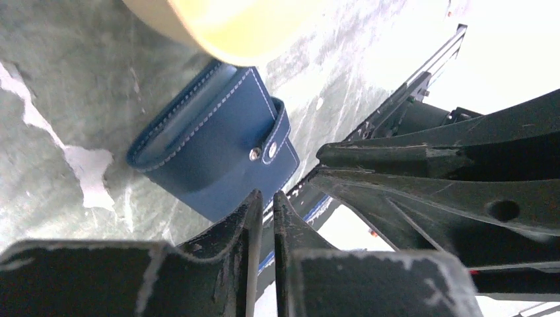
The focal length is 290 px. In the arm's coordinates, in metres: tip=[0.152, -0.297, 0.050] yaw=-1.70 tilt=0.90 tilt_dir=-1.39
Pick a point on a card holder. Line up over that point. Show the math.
Card holder: pixel (212, 145)
Spot straight below the gripper: (228, 169)
Offset right in the picture ≈ -0.007 m
Offset up in the picture ≈ 0.019 m
Picture right, in the arm's axes = (cos(yaw), sin(yaw)) = (cos(-1.70), sin(-1.70)) = (-0.129, -0.992)
Picture up, in the arm's axes = (-sin(yaw), cos(yaw)) = (0.992, -0.129)
Move = offset right * picture right + offset up * picture up = -0.007 * (-0.129, -0.992) + 0.019 * (0.992, -0.129) = (0.020, 0.004) m
Target = tip + move = (0.152, -0.297) + (0.020, 0.004) = (0.172, -0.293) m
Length of the move = sqrt(0.020^2 + 0.004^2) = 0.02040 m
Already lined up (within 0.02 m)? 0.02040 >= 0.02, so no
